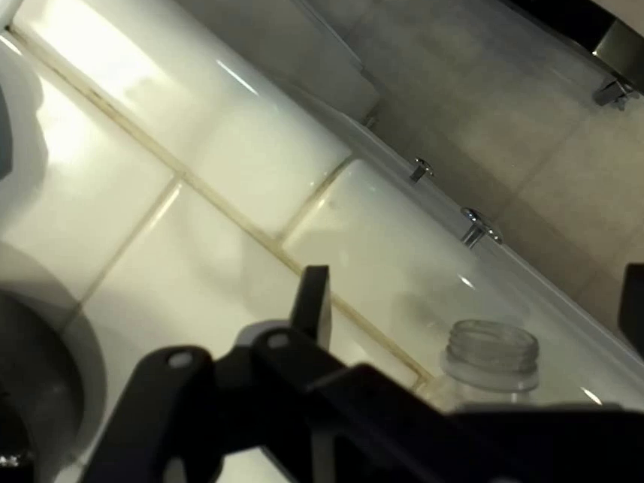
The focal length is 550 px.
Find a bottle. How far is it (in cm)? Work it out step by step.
Position in the image: (488, 360)
Edges: (440, 366), (536, 366)
Size in pixels = 536 - 440 = 96 px
True size: about 2.7 cm
Depth = focal length * true size / size in pixels = 550 * 2.7 / 96 = 15.5 cm
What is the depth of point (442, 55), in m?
1.103
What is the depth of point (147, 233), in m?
0.198
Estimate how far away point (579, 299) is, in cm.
111.8
